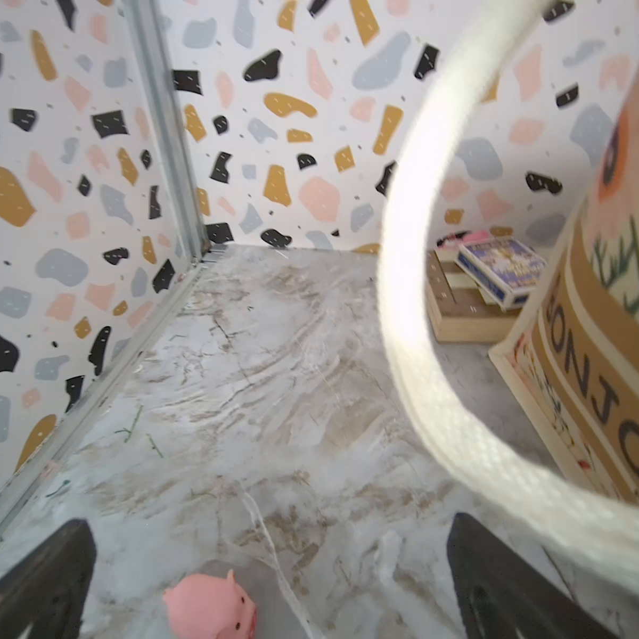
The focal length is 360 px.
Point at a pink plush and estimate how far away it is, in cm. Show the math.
Position in the image: (210, 608)
Edge pixels: (166, 604), (254, 604)
Apparent size = 254 - 166 = 88 px
True size: about 4.6 cm
Distance from the camera = focal length * true size / apparent size = 360 * 4.6 / 88 = 18.8 cm
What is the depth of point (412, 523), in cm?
22.7
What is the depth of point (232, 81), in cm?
44.4
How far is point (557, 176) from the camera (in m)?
0.404
